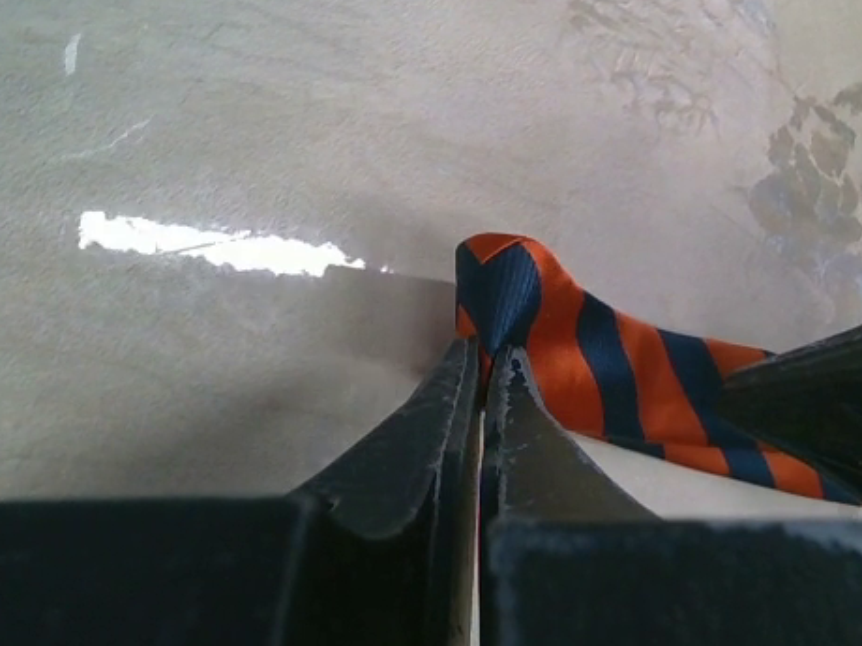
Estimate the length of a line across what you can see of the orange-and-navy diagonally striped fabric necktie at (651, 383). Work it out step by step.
Physical span ~ 3.8 cm
Opposite edges: (622, 444), (675, 334)
Span in the image = sqrt((675 - 622)**2 + (444 - 334)**2) = 122 px
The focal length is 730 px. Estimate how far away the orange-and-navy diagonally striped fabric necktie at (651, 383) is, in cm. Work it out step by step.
Depth = focal length * physical span / span in the image = 730 * 3.8 / 122 = 22.7 cm
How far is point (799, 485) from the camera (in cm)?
26.7
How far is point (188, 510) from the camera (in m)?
0.034
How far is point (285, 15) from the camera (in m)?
0.172
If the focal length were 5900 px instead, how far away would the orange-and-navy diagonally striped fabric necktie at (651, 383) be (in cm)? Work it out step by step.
Depth = focal length * physical span / span in the image = 5900 * 3.8 / 122 = 183.8 cm
